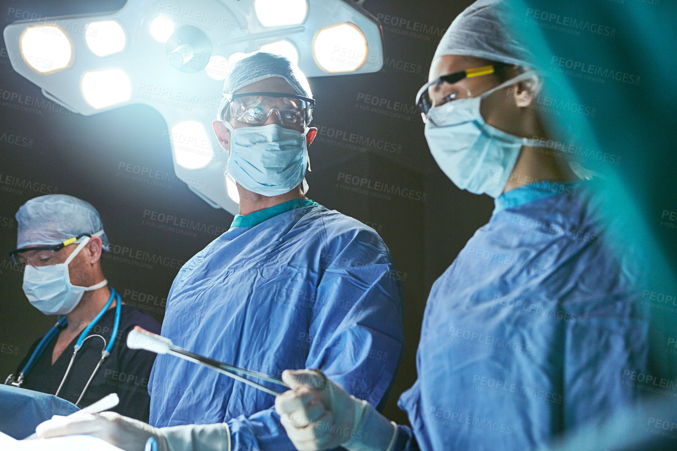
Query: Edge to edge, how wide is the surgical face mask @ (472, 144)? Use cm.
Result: About 19.4 centimeters.
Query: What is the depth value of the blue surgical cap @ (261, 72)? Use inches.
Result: About 54.5 inches.
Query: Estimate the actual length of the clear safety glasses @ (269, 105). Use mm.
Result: About 148 millimeters.
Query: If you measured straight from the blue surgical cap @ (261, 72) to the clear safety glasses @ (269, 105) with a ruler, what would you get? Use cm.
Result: About 6.8 centimeters.
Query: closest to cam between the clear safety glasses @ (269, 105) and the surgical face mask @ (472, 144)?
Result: The surgical face mask.
